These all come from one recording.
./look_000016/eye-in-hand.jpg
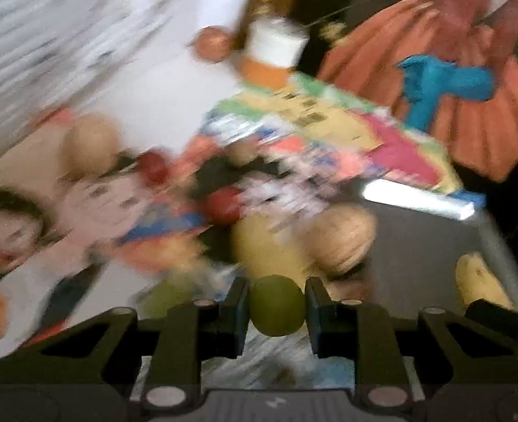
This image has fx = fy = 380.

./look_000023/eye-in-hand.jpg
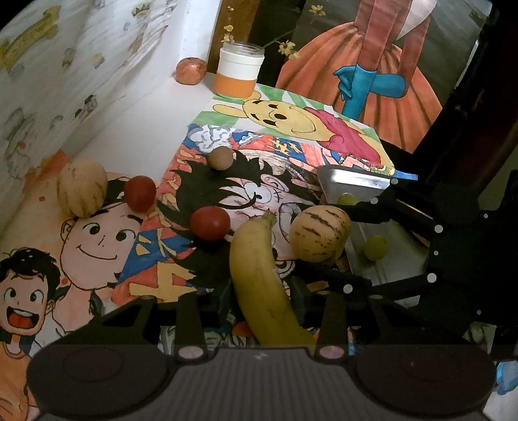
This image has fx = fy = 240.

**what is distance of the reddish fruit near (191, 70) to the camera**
About 39.3 cm.

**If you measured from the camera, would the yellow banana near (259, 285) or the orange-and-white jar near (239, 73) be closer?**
The yellow banana.

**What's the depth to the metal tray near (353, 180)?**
About 31.8 cm.

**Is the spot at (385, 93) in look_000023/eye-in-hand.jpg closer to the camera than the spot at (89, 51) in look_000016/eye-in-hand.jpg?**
No.

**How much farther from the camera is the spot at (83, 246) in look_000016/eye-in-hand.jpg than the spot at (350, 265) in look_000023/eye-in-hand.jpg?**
3.7 cm.

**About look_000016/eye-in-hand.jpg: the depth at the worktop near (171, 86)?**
About 48.2 cm.

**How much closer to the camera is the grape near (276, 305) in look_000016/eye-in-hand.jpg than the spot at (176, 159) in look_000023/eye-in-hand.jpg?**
11.6 cm.

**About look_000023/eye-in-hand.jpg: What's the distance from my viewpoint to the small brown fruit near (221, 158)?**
About 25.4 cm.

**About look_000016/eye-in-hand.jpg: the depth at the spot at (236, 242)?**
About 28.6 cm.

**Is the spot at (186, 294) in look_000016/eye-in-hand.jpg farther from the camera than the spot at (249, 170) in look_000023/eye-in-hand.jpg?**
No.

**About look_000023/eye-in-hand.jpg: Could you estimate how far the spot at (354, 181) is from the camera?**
About 31.8 cm.

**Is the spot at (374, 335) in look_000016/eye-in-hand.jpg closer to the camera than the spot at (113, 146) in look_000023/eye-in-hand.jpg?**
Yes.

